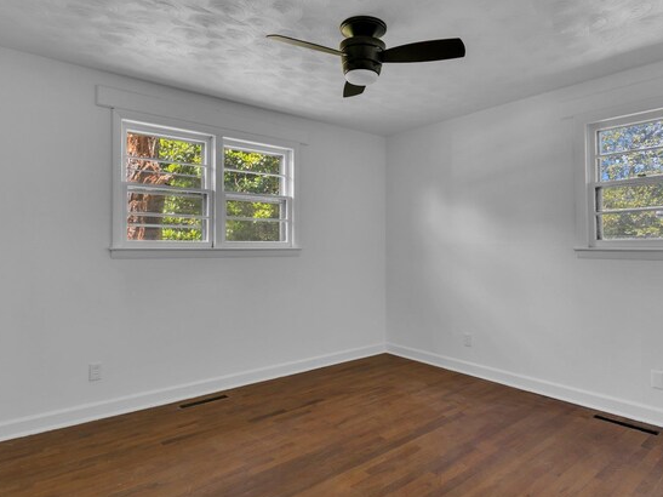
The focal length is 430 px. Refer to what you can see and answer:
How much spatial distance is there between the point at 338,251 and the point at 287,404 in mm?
1858

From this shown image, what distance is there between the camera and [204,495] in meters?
2.26

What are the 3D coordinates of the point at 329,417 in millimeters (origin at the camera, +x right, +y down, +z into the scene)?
(-14, 1282, 3250)

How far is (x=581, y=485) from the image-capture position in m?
2.26

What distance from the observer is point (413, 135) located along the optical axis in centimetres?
491

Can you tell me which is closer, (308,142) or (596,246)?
(596,246)

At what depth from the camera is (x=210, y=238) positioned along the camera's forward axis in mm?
3914

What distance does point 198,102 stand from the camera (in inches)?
150

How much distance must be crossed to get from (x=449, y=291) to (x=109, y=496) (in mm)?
3401

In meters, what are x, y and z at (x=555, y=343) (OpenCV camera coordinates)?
(1.94, 0.82, 3.62)

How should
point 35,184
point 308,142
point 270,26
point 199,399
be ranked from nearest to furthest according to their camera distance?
point 270,26 < point 35,184 < point 199,399 < point 308,142

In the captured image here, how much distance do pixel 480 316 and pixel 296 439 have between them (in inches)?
88.9

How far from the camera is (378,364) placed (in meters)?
4.69

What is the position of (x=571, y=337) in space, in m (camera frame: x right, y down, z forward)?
(2.02, 0.75, 3.51)

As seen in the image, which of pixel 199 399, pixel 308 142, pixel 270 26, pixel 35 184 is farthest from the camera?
pixel 308 142

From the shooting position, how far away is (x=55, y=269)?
3.17 metres

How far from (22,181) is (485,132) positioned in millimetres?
3902

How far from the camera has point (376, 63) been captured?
2.54m

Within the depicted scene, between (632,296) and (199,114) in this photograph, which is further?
(199,114)

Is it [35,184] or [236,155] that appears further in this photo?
[236,155]

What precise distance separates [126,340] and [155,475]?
1.30 meters

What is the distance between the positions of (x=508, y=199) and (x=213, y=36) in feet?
9.41

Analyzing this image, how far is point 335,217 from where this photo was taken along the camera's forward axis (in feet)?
15.8
